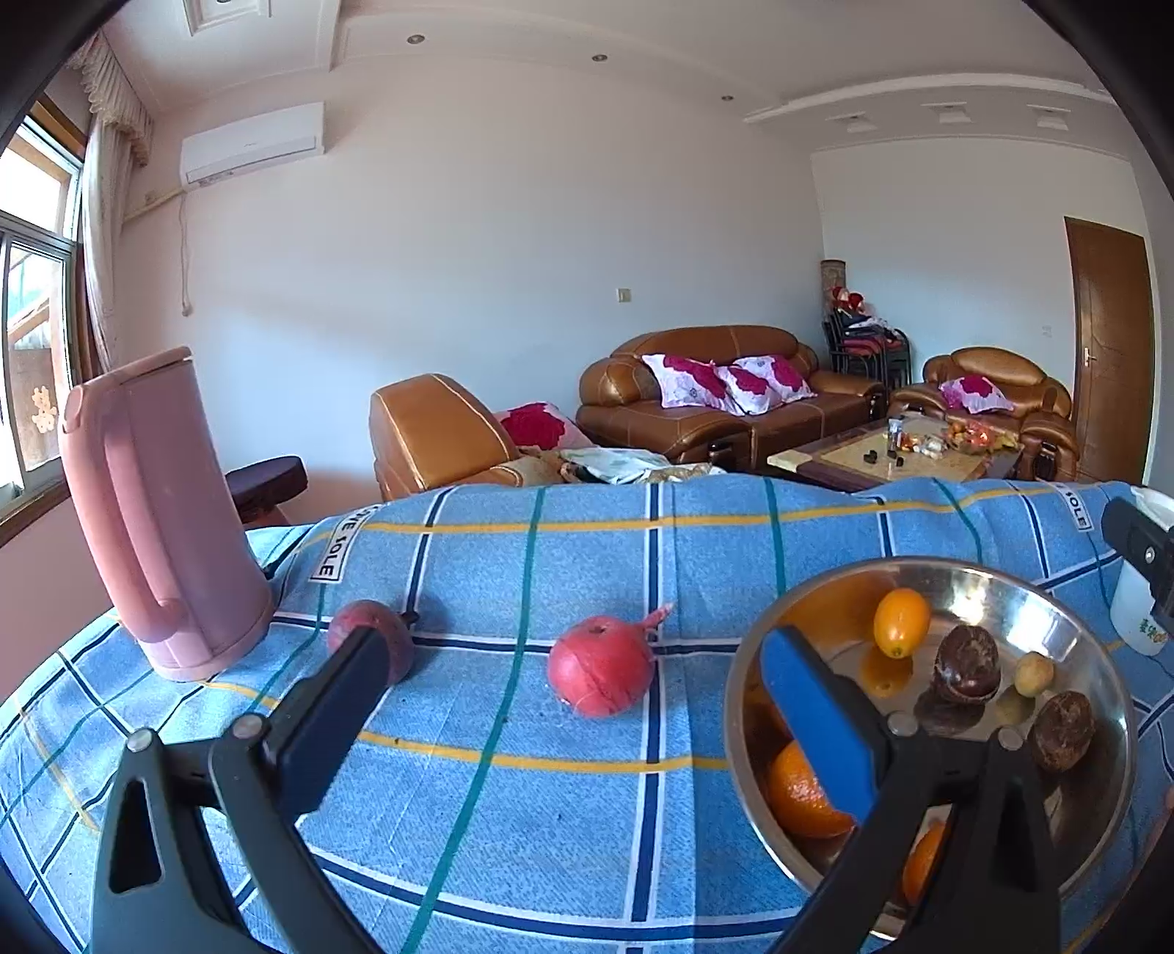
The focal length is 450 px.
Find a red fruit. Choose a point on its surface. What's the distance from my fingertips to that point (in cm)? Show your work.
Where the fingertips would meet: pixel (573, 618), depth: about 13.1 cm
Red fruit: pixel (601, 664), depth: about 18.7 cm
Forward = object depth - fingertip depth = 18.7 - 13.1 = 5.6 cm
Right of the fingertips: about 1.2 cm
Down from the fingertips: about 3.6 cm
Total distance = sqrt(forward^2 + right^2 + down^2) = sqrt(5.6^2 + 1.2^2 + 3.6^2) = 6.8 cm
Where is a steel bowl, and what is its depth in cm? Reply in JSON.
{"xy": [833, 607], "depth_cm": 21.8}
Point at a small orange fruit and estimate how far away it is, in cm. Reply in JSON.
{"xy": [800, 806], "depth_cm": 11.5}
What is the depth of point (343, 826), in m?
0.142
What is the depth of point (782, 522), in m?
0.261
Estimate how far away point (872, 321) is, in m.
2.955
